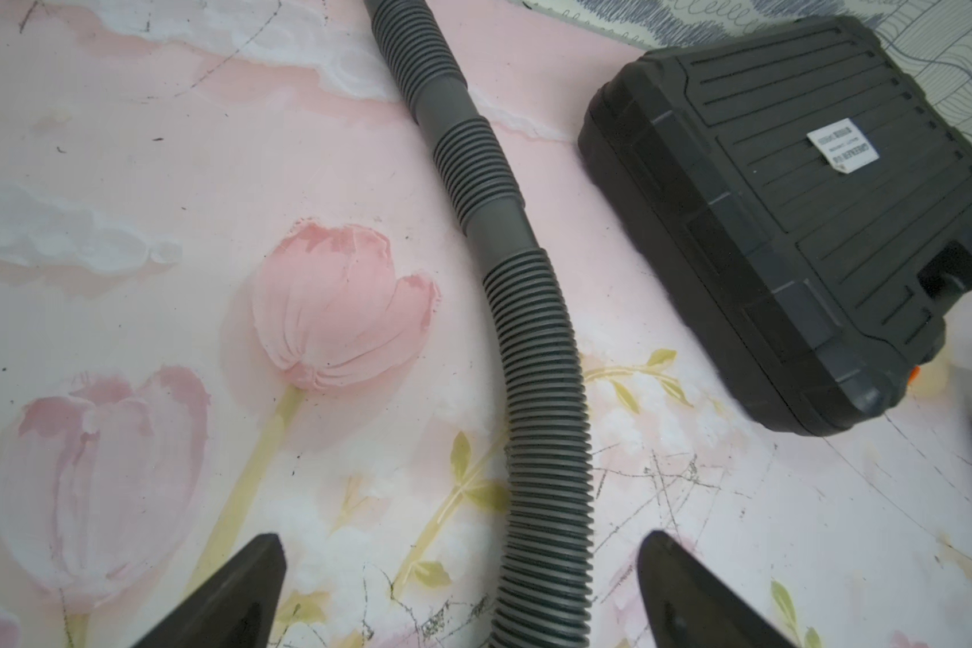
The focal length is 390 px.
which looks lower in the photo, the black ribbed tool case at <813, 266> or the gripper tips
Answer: the gripper tips
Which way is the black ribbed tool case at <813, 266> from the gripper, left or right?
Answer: right
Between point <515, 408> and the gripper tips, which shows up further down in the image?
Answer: the gripper tips
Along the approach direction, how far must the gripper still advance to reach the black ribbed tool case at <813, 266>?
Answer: 17.7 cm
